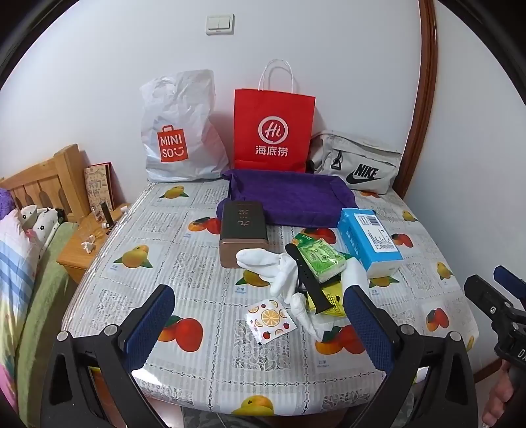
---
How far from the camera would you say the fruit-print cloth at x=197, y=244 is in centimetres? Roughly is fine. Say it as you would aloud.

thirty-nine centimetres

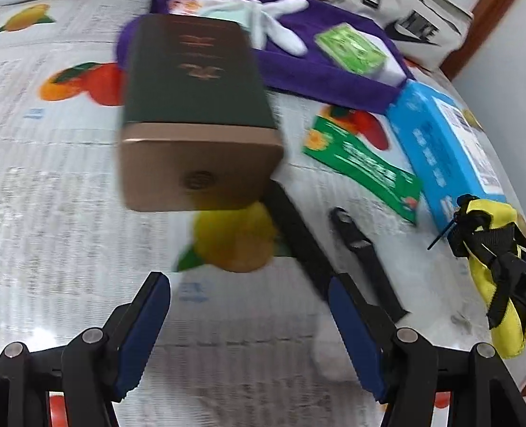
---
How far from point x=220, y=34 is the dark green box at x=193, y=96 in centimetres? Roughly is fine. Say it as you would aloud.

seven centimetres

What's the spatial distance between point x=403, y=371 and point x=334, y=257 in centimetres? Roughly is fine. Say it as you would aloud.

twelve centimetres

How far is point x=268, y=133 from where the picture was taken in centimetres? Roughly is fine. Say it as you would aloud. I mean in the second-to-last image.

fifty-four centimetres

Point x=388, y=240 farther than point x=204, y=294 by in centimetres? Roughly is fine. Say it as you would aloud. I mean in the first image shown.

five centimetres

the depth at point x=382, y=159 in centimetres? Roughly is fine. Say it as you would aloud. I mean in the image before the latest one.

fifty-seven centimetres

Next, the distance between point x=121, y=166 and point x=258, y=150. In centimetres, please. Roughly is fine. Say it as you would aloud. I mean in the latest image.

six centimetres

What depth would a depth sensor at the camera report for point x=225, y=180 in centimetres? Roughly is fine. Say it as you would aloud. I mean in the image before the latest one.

fifty-nine centimetres

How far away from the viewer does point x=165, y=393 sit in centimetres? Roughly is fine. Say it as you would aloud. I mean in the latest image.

twelve centimetres

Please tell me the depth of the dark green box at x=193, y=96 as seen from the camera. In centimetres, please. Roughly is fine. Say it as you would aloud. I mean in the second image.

thirteen centimetres

